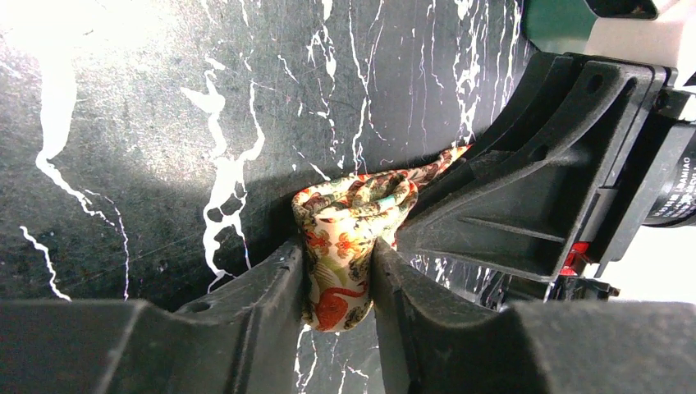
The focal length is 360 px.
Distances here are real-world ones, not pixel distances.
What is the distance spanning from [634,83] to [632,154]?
0.032m

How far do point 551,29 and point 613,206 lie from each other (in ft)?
0.795

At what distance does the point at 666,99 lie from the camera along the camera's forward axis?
133mm

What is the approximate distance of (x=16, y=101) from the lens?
0.234 feet

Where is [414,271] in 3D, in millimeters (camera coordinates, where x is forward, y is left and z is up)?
(101, -21, -20)

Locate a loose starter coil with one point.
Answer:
[354,204]

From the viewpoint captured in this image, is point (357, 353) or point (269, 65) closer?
point (269, 65)

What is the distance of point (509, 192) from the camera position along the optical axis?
164mm

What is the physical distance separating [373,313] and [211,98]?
0.167 metres

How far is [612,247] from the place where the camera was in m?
0.162

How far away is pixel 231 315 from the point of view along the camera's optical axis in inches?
2.57

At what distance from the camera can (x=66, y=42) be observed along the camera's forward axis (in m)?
0.075

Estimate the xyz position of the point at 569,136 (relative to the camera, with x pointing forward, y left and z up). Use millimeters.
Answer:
(142, -92, 26)

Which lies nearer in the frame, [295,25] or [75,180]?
[75,180]

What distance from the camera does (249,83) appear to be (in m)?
0.114

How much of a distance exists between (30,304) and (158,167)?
0.070m

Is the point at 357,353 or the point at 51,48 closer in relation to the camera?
the point at 51,48

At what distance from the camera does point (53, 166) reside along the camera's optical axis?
7.9 centimetres
